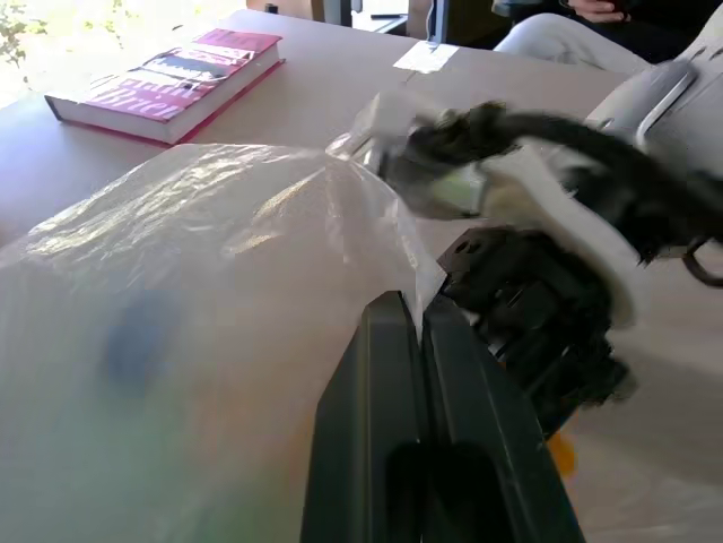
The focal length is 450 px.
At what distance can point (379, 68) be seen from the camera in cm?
55.9

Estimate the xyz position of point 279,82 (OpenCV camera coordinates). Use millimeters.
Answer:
(-96, -229, 534)

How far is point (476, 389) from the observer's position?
64mm

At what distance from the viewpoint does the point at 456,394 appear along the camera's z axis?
6.3 cm

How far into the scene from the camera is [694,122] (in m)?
0.143

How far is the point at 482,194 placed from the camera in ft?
0.423

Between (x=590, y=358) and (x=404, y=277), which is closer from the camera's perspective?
(x=404, y=277)

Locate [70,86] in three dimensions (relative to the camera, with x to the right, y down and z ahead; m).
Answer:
(-0.309, -0.199, 0.473)

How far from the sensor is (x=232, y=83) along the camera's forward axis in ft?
1.613

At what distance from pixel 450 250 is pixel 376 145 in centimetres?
4.5

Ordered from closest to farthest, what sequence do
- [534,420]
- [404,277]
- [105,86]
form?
[534,420]
[404,277]
[105,86]

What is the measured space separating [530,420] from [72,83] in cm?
58.1

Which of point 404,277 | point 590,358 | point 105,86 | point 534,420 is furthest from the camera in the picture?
point 105,86

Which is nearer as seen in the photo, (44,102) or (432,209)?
(432,209)

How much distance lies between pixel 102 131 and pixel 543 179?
48.7 centimetres

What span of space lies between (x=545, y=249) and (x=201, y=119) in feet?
1.377

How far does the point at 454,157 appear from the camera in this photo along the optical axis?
12.3cm

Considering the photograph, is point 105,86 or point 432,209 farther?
point 105,86

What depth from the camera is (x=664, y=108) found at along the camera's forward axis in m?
0.146

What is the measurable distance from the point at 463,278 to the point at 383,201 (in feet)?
0.117

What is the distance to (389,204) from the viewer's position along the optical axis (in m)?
0.129

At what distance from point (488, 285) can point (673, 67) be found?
0.101 metres

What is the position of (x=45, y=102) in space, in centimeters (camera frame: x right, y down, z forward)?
(-36.1, -19.7, 50.9)
